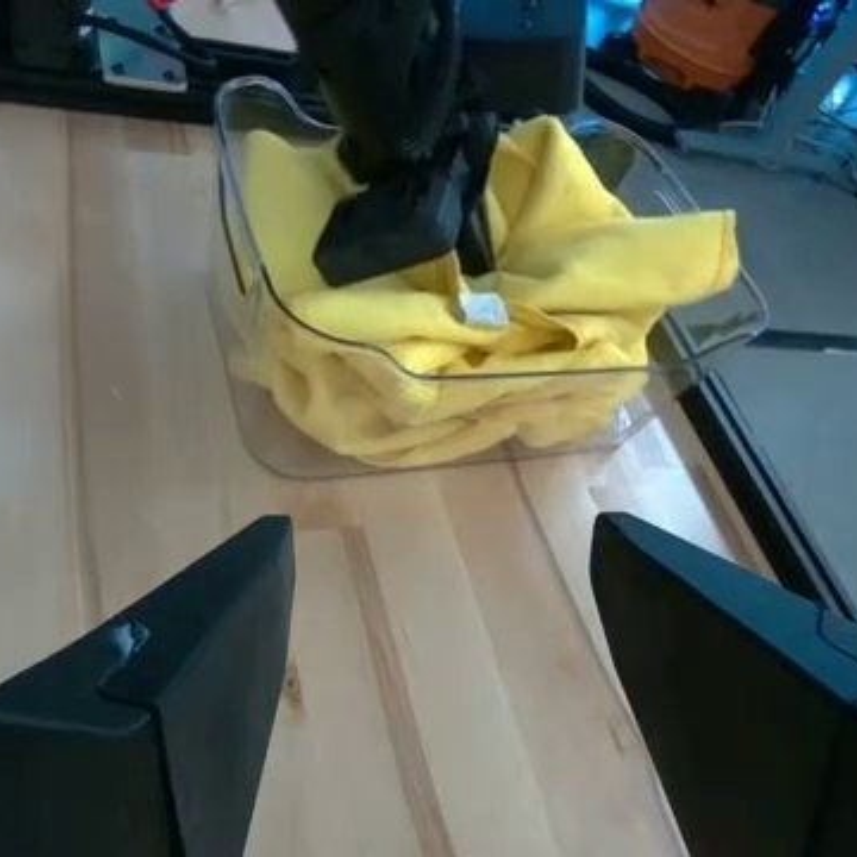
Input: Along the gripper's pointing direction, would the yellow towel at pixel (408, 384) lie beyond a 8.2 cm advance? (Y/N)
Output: Y
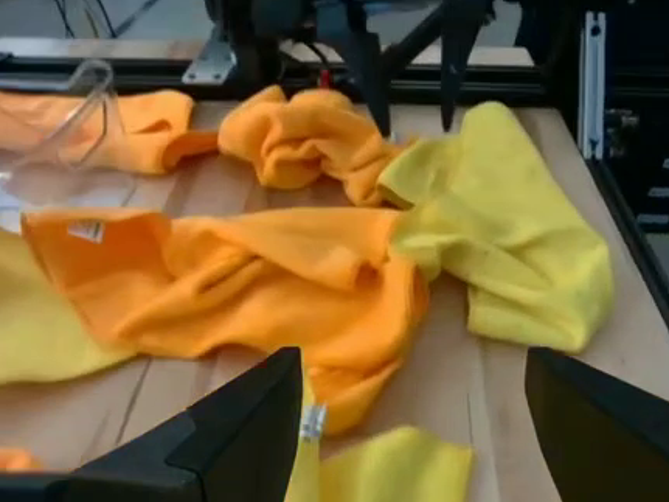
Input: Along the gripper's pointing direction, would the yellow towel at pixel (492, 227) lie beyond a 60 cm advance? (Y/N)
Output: N
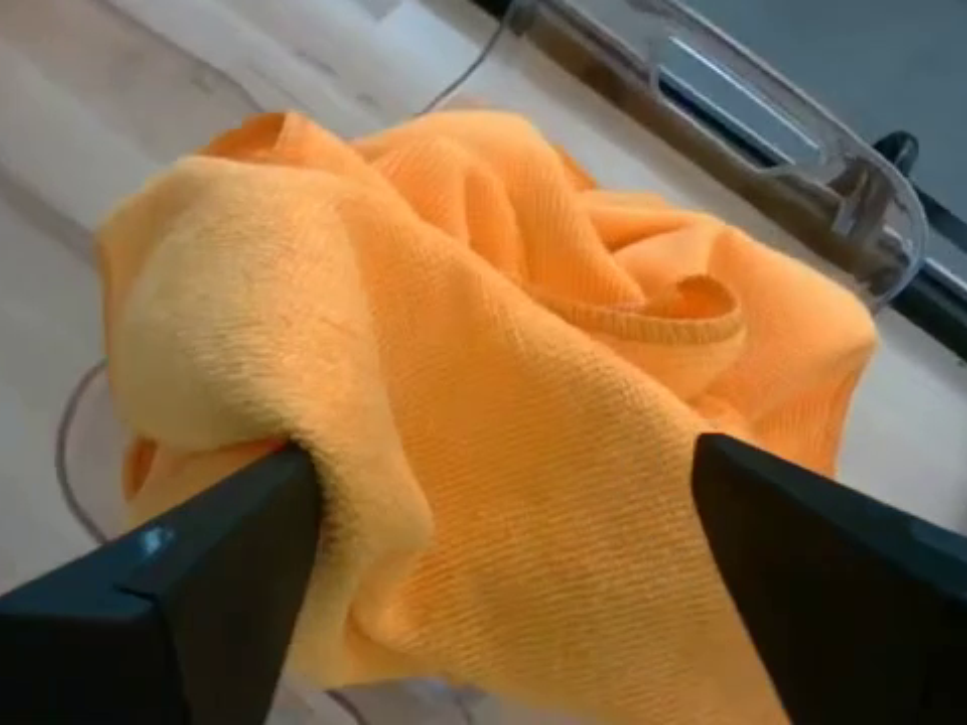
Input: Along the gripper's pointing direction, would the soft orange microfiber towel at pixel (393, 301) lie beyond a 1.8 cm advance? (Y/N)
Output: Y
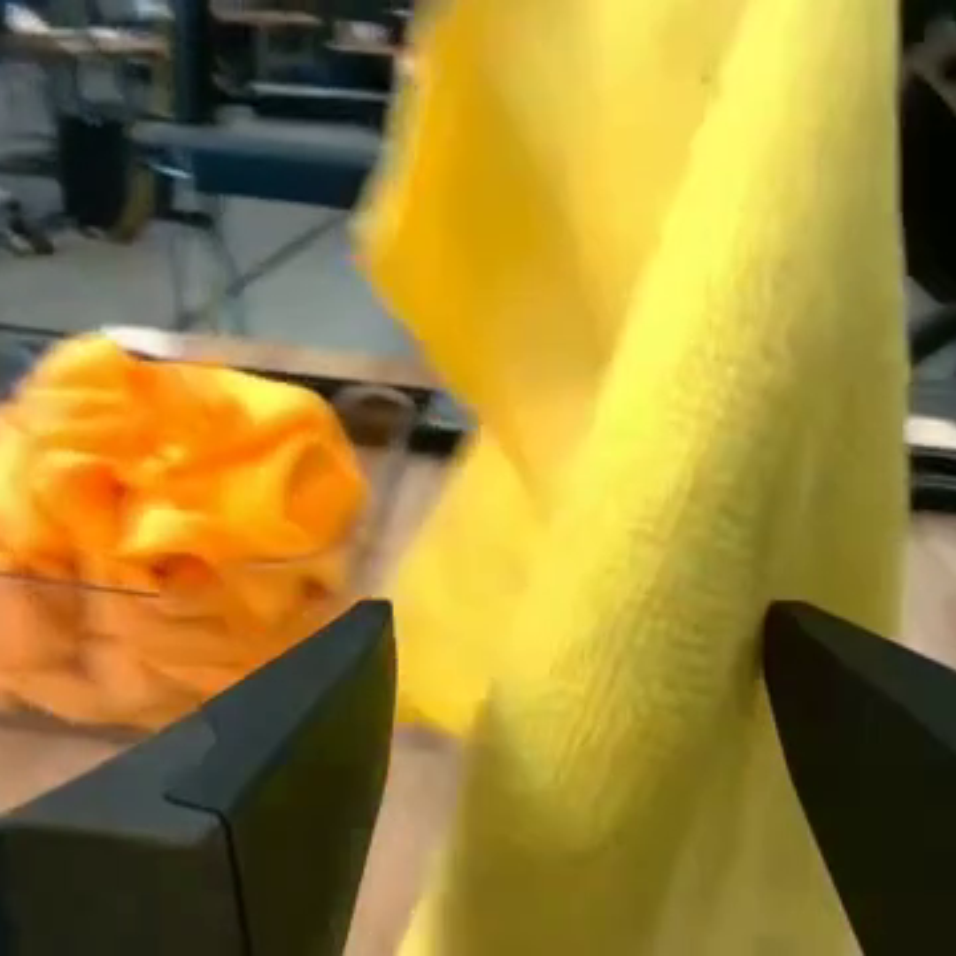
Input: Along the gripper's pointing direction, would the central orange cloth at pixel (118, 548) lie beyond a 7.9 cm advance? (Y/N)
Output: Y
